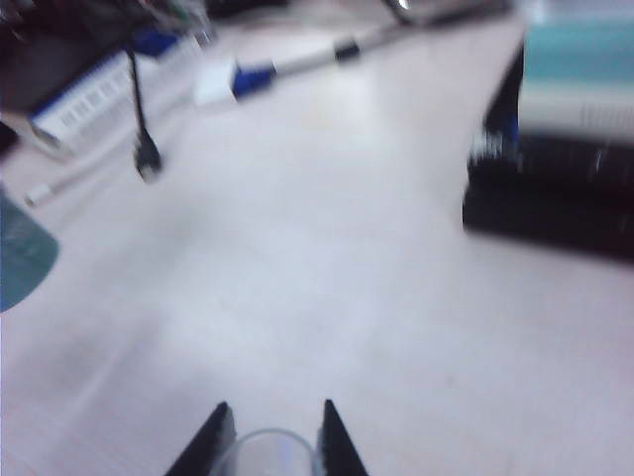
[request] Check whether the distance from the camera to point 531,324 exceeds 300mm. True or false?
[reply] False
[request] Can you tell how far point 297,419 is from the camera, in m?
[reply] 0.216m
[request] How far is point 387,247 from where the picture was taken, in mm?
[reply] 264mm
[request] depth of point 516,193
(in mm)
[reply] 224mm
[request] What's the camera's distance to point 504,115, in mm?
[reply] 234mm
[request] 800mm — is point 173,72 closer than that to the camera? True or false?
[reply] True
